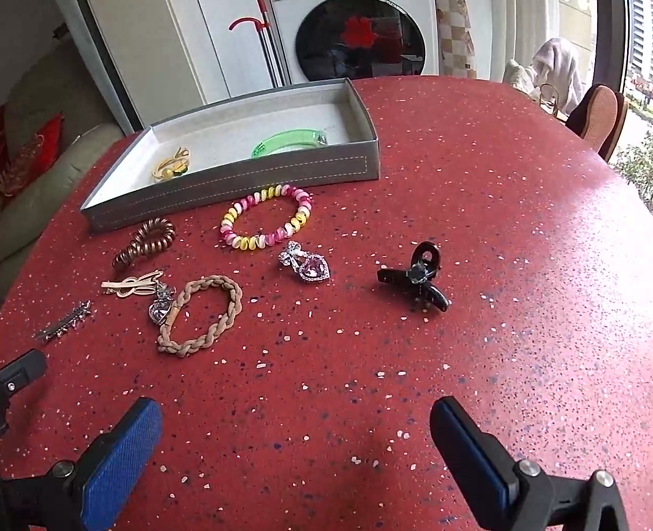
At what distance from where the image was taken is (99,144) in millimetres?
829

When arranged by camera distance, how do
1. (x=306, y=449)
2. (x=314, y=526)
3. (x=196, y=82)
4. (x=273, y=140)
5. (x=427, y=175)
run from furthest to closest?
(x=196, y=82), (x=273, y=140), (x=427, y=175), (x=306, y=449), (x=314, y=526)

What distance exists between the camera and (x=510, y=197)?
0.229 metres

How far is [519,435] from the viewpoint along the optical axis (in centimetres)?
11.6

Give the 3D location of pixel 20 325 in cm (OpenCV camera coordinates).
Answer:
(-31.5, 4.8, 21.1)

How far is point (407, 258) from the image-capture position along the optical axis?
0.645ft

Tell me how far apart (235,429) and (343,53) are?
1285mm

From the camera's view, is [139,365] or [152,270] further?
[152,270]

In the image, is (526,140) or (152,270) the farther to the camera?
(526,140)

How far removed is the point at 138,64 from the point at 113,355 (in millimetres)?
1054

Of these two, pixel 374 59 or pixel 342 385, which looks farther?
pixel 374 59

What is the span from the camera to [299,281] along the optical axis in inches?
7.64

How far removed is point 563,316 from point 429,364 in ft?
0.317

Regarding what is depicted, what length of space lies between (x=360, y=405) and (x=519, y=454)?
84 millimetres

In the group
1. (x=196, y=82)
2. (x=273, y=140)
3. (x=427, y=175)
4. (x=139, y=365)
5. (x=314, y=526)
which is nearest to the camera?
(x=314, y=526)

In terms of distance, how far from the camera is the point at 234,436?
134 millimetres

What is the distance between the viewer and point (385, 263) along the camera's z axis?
196mm

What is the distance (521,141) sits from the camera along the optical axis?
29.6 centimetres

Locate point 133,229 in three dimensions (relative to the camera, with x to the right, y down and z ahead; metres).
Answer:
(-0.184, -0.040, 0.267)

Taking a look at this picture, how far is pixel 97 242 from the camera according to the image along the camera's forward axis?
26.7 cm

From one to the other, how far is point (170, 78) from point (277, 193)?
36.58 inches

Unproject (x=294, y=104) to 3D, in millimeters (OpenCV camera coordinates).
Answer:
(-37, -219, 392)

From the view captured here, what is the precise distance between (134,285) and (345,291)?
15.8 centimetres
